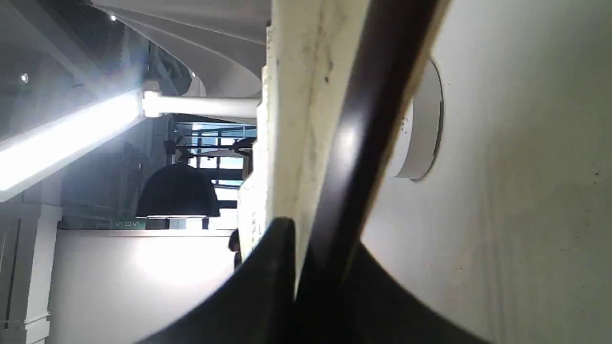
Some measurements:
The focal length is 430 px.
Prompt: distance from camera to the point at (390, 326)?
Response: 7 cm.

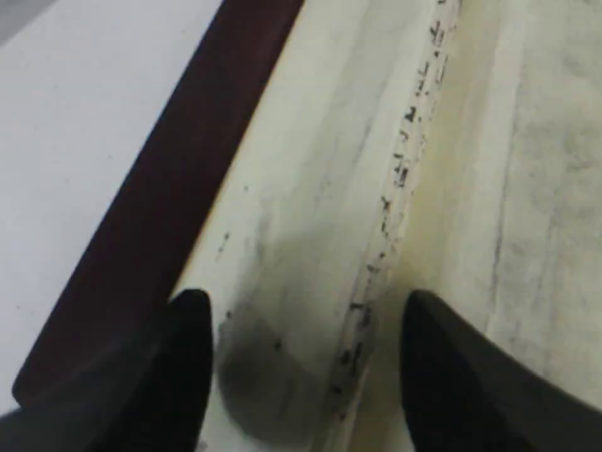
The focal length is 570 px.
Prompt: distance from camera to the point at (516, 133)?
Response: 14 cm.

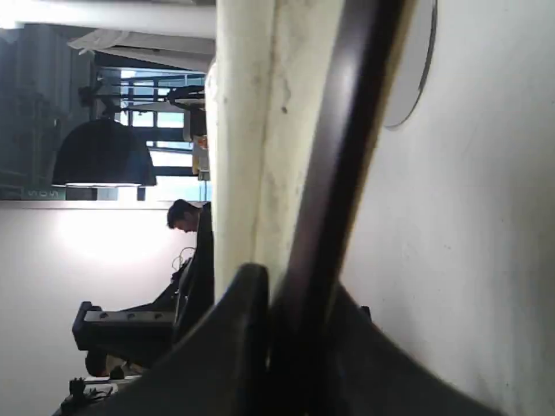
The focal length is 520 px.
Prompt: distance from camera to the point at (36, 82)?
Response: 546 cm.

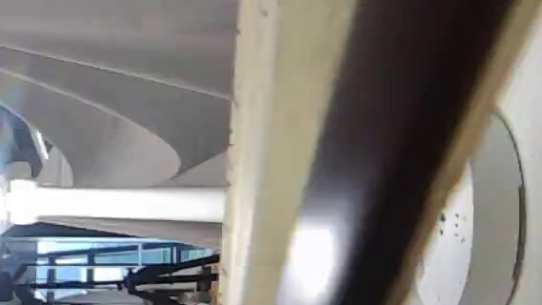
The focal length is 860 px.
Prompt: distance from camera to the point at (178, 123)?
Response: 249 cm.

